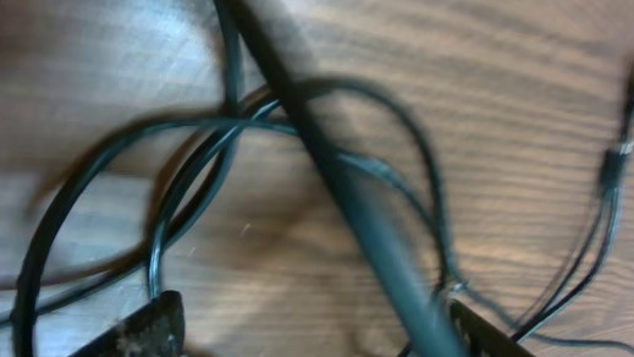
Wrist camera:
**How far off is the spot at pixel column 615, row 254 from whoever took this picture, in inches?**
13.0 in

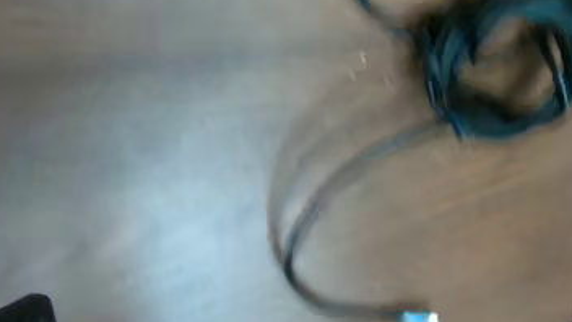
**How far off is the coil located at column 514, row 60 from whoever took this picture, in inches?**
11.8 in

